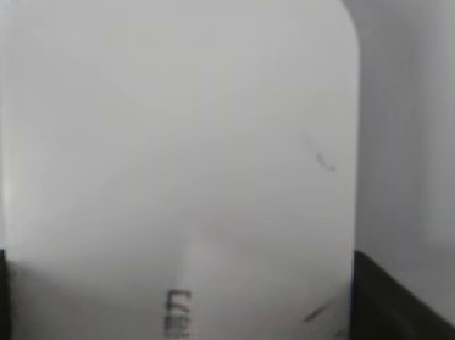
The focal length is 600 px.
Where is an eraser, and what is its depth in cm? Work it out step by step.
Location: (181, 173)
Endpoints: (6, 221), (354, 221)
Size in pixels = 354 - 6 = 348 px
Physical size ~ 6.0 cm
Distance = focal length * physical size / size in pixels = 600 * 6.0 / 348 = 10.3 cm
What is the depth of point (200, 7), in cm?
10.0
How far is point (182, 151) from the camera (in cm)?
10.2
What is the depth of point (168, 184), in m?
0.103
